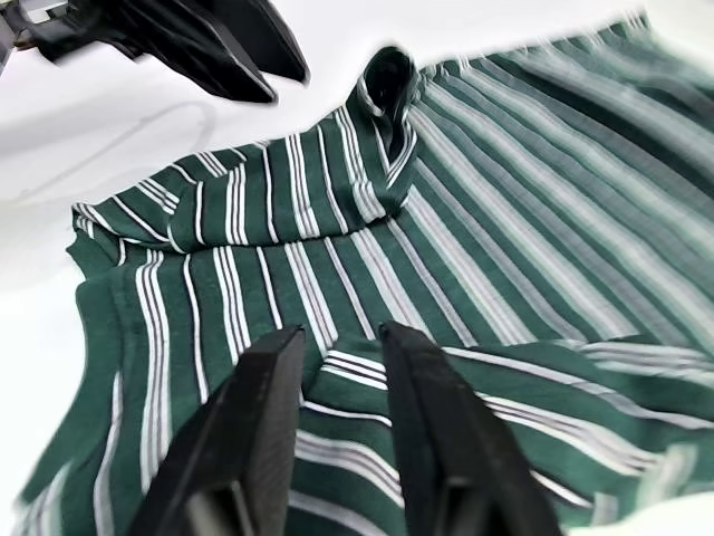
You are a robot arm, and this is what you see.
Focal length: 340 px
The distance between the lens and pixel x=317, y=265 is 19.3cm.
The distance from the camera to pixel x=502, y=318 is 16.6cm.
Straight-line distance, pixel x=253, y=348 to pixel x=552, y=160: 22.5cm.
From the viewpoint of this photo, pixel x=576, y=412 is 13.2cm away.
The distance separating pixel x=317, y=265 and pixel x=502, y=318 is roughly 10.2cm.
